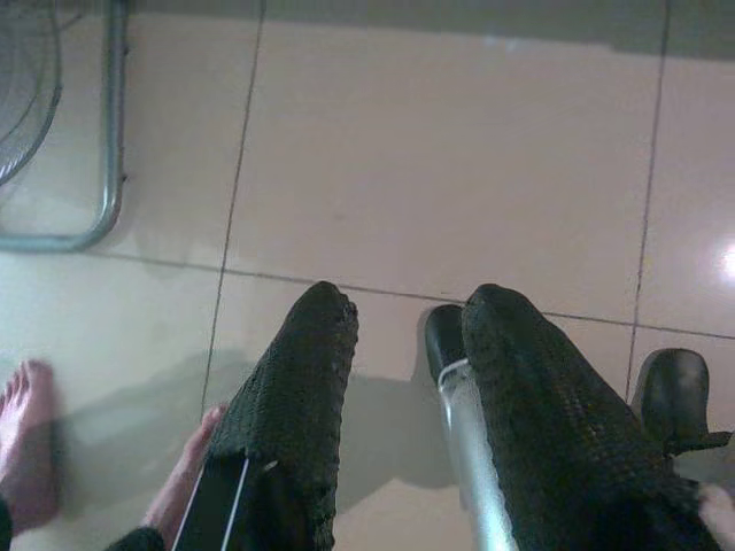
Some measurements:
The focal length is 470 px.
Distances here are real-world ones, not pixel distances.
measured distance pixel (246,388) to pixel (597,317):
64.8 cm.
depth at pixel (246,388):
7.0 cm.
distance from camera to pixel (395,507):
64.8 cm.
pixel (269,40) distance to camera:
71.3 cm.
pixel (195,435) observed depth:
64.5 cm.
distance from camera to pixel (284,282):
68.7 cm.
